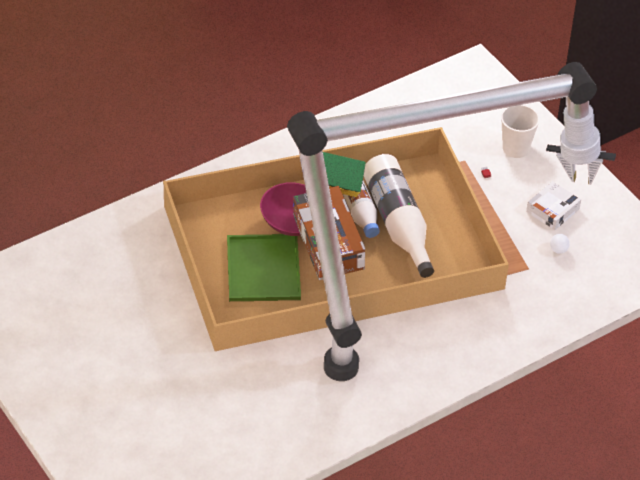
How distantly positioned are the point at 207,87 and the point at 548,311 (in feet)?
6.202

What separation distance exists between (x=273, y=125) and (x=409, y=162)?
1.328 m

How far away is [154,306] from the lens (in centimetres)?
417.8

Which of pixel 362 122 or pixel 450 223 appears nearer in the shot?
pixel 362 122

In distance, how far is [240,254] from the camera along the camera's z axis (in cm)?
427.0

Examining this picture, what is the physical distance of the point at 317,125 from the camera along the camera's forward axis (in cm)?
355.2

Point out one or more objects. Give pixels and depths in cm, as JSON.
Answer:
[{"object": "box", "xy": [553, 205], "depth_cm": 435.5}, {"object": "bottle", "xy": [398, 209], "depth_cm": 427.1}]

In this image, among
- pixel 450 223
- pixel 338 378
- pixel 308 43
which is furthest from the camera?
pixel 308 43

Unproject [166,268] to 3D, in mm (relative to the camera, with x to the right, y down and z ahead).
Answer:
(-307, 57, 4246)

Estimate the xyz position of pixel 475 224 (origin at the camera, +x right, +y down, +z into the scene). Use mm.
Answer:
(317, -32, 4326)

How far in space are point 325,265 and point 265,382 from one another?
1.143 feet

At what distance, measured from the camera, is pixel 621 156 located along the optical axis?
570.8 centimetres

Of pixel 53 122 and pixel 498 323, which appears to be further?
pixel 53 122

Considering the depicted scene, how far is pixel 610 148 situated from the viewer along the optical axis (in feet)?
18.792

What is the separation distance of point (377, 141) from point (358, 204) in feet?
0.543

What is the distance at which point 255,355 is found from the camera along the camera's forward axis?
13.459ft

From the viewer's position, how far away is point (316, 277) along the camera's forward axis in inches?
166.88

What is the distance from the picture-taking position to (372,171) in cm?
435.4
